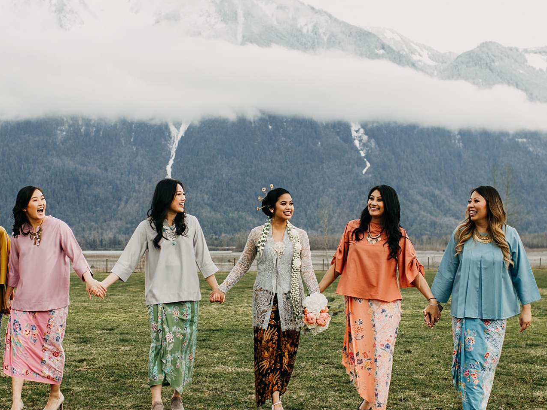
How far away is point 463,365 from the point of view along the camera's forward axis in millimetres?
5851

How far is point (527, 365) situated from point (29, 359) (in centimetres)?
606

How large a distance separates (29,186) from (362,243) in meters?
3.21

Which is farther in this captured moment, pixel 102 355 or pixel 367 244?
pixel 102 355

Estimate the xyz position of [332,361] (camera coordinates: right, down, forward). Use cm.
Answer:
(76, 205, 893)

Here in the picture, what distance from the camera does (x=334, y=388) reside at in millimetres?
7338

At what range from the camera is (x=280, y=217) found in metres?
6.23

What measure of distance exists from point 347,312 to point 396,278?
551mm

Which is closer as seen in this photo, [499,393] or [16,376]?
[16,376]

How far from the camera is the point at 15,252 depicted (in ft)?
20.4

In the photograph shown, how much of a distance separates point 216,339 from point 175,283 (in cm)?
494

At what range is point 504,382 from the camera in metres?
7.74

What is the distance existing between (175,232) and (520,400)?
12.5 feet

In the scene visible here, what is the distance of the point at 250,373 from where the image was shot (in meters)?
8.09

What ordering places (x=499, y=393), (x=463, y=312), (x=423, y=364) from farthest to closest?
1. (x=423, y=364)
2. (x=499, y=393)
3. (x=463, y=312)

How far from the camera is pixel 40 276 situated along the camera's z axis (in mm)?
6100

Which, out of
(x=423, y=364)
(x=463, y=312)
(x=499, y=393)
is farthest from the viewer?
(x=423, y=364)

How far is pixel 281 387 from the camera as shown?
6.06 m

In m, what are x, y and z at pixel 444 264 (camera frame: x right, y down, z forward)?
(1.53, 0.53, 6.22)

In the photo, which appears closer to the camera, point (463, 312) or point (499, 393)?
point (463, 312)

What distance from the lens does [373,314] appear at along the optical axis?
19.9 feet

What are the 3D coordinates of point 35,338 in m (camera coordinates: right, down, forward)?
(-2.19, 1.24, 6.13)

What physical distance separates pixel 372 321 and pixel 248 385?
2.03 metres
